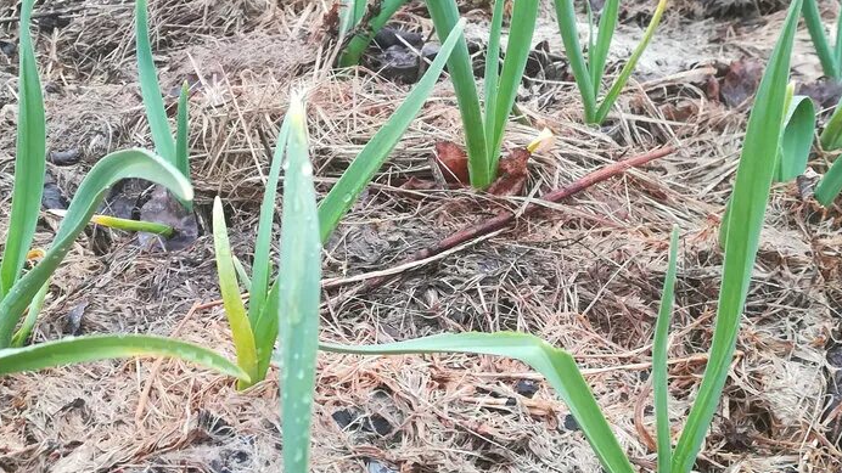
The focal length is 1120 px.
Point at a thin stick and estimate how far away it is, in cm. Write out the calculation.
Location: (501, 219)
Opposite edges: (326, 287), (674, 146)
Size in pixels = sqrt((674 - 326)**2 + (287 - 146)**2) = 375 px
True size ~ 17.2 cm
Depth = focal length * true size / size in pixels = 1120 * 17.2 / 375 = 51.4 cm
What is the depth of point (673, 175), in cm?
56.9
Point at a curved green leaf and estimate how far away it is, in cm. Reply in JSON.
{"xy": [34, 88], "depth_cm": 40.9}
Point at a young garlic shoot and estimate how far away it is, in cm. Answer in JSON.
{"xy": [18, 258], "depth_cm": 42.2}
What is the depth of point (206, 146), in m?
0.554
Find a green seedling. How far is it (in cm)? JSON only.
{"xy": [720, 347], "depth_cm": 36.7}
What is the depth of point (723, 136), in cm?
59.6
